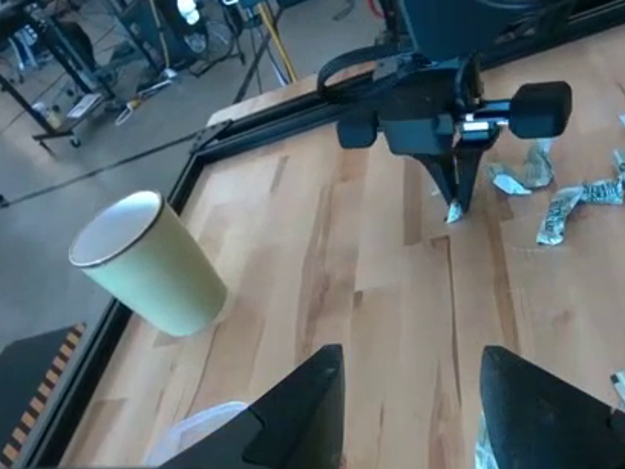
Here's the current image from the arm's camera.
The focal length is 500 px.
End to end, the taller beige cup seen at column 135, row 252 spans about 14 centimeters.
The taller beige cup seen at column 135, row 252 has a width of 8 centimeters.
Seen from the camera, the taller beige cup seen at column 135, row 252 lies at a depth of 41 centimeters.
